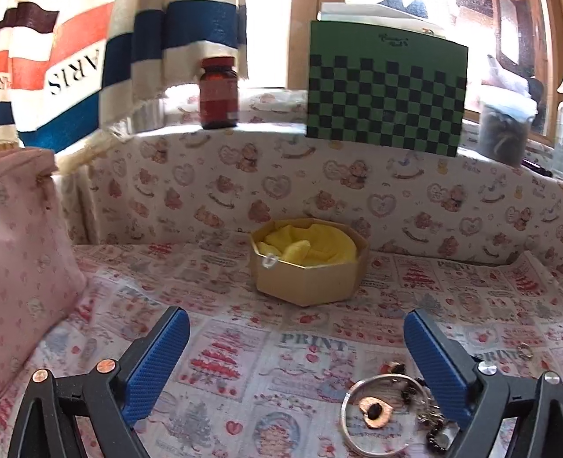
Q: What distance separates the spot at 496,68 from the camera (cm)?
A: 34.4 centimeters
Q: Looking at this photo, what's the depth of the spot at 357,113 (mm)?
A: 255 millimeters
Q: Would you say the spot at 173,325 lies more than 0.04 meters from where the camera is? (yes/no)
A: yes
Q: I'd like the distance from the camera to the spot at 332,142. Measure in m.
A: 0.296 meters
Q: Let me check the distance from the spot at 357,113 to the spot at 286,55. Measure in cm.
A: 24.7 centimeters
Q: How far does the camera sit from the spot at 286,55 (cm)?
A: 40.4 centimeters
